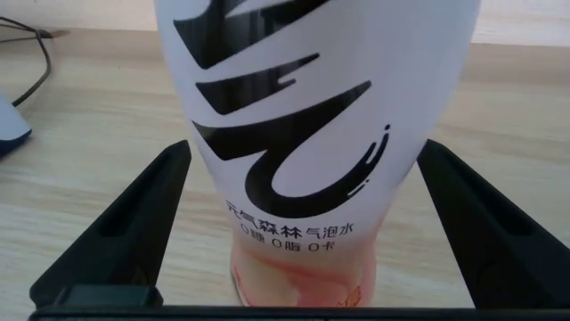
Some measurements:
the spot at pixel <556, 250> camera range: 70 mm
estimated depth of the spot at pixel <500, 168>: 232 mm
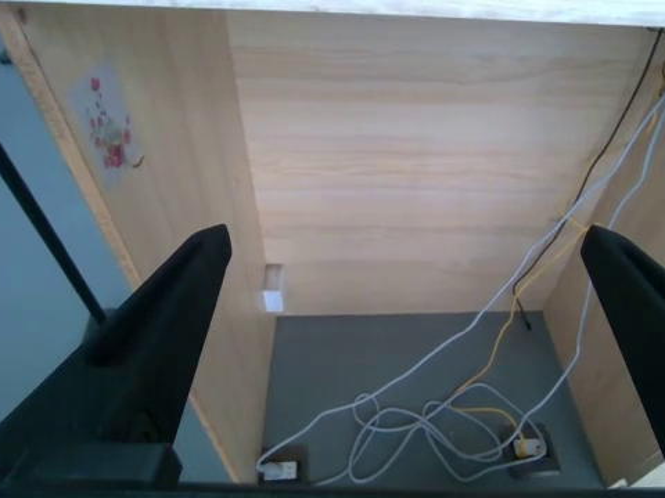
the spot at pixel <599, 335> camera range: 997 mm
estimated depth of the back panel at pixel <391, 180>: 937 mm
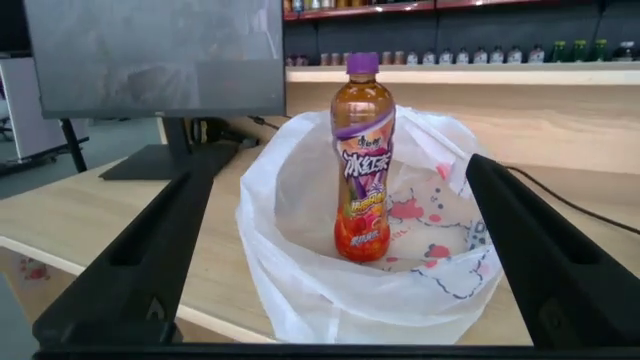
the bag at pixel <290, 270> camera range: 270 mm
estimated depth of the bottle at pixel <362, 161>: 324 mm
